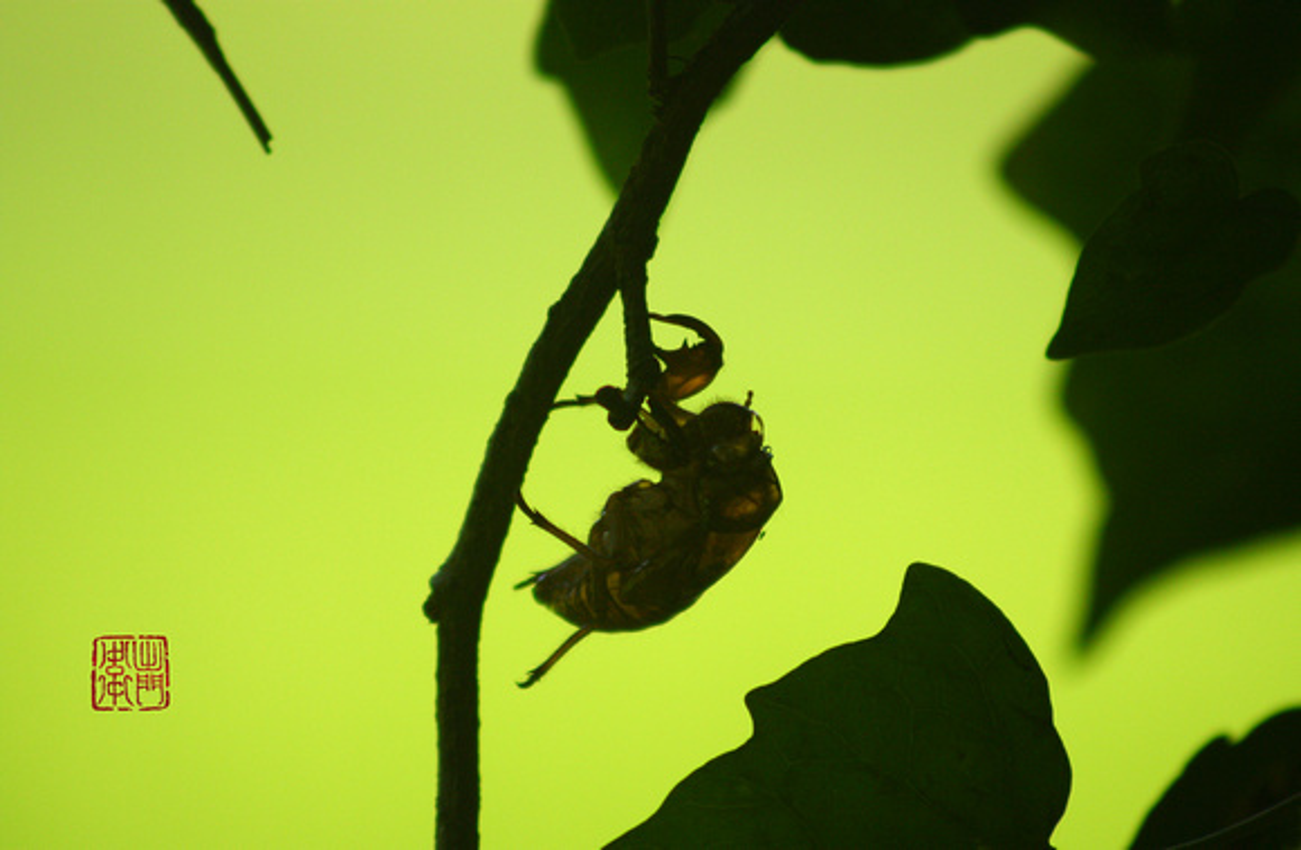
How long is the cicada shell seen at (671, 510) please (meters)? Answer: 0.040
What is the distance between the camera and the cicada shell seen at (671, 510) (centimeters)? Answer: 15.1
